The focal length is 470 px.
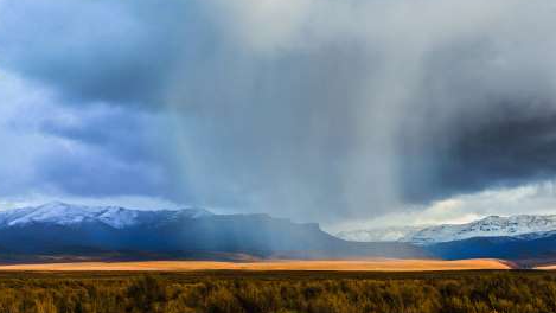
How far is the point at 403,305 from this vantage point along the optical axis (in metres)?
11.5

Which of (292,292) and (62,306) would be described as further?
(292,292)

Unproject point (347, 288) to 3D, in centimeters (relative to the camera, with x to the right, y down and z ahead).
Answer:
(252, 478, 1648)

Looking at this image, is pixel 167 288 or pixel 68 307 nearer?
pixel 68 307

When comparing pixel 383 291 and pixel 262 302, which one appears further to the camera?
pixel 383 291

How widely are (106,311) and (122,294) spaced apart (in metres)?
3.77

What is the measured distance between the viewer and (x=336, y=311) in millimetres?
9277

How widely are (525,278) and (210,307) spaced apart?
52.5ft

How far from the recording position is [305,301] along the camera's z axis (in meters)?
12.0

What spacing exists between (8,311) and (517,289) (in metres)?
14.3

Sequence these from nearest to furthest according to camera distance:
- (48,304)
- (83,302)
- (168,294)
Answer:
(48,304), (83,302), (168,294)

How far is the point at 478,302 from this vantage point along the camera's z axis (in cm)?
1204

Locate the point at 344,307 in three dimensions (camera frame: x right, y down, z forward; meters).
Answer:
(1.37, 3.13, 9.42)

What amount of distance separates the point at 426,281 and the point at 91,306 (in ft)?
54.0

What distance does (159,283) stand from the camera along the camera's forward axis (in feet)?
54.7

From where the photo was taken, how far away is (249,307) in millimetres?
12387

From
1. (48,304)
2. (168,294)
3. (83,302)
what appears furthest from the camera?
(168,294)

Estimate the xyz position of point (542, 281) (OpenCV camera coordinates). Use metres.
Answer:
(11.03, 5.24, 18.73)

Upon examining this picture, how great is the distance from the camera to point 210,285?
61.3 feet

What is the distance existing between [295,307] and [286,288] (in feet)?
18.3

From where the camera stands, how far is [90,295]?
1540cm

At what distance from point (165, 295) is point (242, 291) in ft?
10.6

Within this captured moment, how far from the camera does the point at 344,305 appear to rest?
9719mm
